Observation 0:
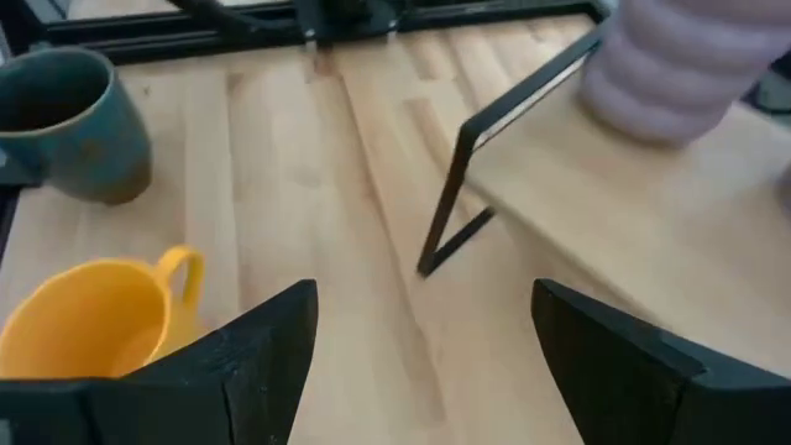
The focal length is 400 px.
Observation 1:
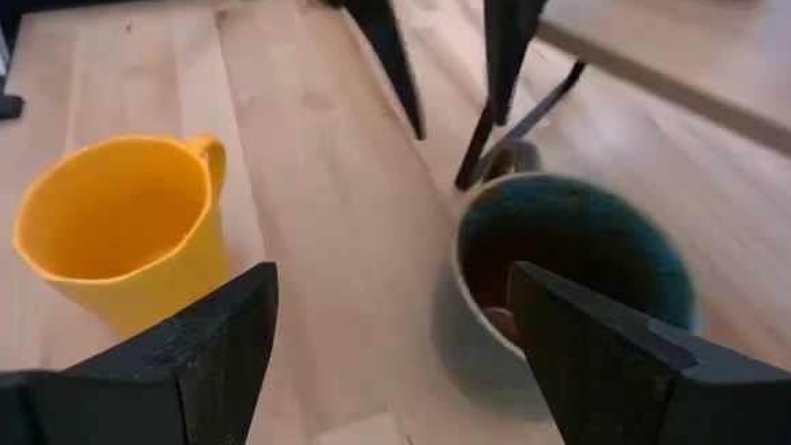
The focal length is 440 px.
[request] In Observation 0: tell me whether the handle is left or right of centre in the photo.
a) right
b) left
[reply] b
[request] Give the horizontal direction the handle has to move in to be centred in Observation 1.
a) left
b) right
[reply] b
